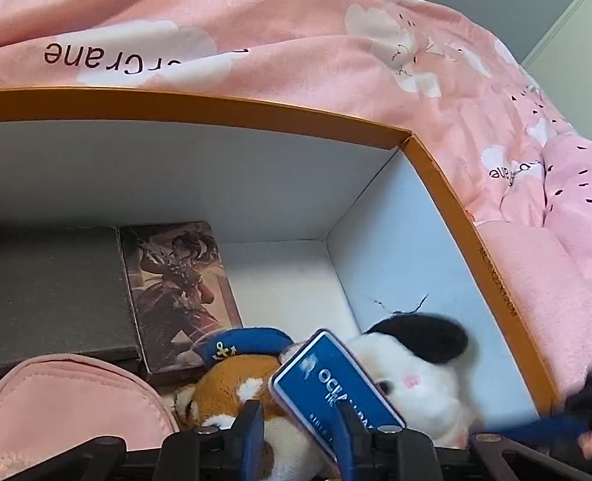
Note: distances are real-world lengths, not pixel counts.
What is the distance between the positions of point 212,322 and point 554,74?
2584mm

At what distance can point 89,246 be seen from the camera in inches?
8.35

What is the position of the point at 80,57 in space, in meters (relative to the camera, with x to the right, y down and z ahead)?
(-0.167, -0.149, 0.307)

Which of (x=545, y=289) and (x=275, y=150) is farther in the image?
(x=545, y=289)

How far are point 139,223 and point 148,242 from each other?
13 mm

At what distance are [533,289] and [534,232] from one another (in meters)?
0.10

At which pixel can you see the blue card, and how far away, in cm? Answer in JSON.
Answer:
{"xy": [334, 387], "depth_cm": 17.7}

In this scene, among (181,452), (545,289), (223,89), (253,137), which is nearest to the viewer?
(181,452)

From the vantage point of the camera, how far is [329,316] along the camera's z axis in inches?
11.65

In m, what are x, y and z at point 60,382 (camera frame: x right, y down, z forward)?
(-0.090, 0.051, 0.148)

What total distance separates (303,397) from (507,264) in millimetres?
223

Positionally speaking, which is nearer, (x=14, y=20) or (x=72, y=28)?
(x=14, y=20)

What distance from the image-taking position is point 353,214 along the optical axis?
30.8 cm

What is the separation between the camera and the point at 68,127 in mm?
171

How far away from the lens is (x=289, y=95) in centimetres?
38.0

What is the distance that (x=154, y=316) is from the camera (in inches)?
8.47

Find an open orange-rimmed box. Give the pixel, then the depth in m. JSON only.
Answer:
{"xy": [130, 100], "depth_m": 0.176}

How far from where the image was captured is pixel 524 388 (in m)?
0.20

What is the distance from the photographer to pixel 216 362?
19.2cm

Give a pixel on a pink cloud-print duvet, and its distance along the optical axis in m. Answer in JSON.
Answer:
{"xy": [190, 2], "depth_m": 0.372}
